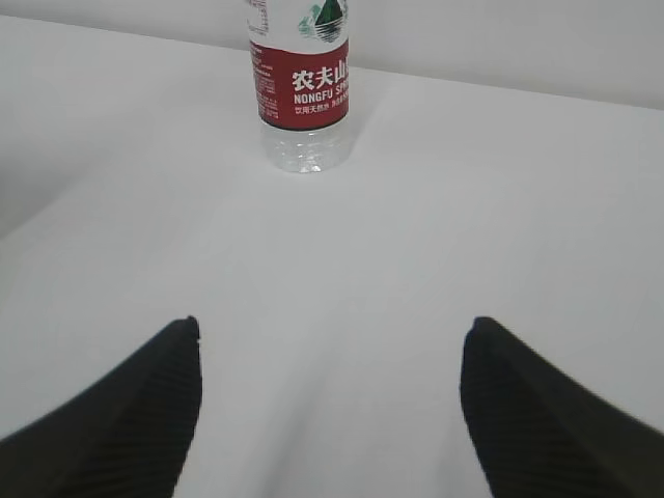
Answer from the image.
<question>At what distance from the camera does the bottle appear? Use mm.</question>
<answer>Roughly 315 mm from the viewpoint.</answer>
